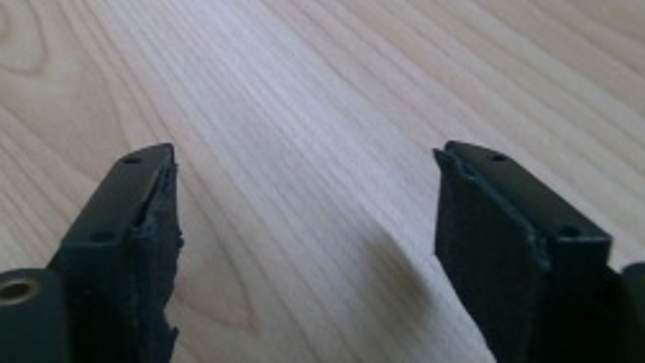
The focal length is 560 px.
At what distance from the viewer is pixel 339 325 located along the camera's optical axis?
0.11 m

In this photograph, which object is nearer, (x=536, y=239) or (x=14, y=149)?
(x=536, y=239)

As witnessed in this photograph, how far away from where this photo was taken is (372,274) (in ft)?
0.38

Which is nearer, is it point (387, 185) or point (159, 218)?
point (159, 218)

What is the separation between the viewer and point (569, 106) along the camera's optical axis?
141 millimetres

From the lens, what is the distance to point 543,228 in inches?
2.78

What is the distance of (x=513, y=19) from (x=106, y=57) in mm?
104

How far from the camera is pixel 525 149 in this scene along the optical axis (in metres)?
0.13

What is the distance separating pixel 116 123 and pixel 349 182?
2.08 inches

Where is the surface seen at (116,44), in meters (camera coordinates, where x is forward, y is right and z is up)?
(0.127, -0.049, 0.033)

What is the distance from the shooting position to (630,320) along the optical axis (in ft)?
0.22

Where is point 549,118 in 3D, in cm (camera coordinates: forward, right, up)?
(13.8, 5.3, 1.5)

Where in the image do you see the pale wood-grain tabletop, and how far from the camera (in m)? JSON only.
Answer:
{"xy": [298, 6], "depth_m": 0.140}

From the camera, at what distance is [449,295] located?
11.6cm

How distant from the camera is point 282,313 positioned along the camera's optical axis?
0.11m
